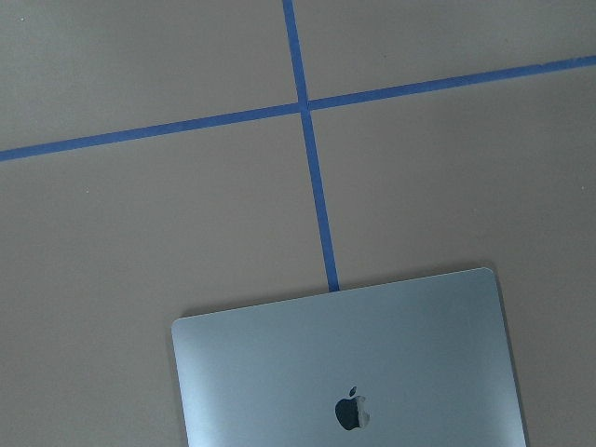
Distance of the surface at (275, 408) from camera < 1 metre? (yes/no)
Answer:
Yes
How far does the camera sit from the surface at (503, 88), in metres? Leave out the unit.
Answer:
0.423
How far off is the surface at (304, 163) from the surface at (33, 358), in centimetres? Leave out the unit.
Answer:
32.6
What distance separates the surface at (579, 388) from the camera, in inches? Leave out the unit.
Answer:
16.1
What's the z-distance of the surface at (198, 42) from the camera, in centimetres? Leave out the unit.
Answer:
43.0
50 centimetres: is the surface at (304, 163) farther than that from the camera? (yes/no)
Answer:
No
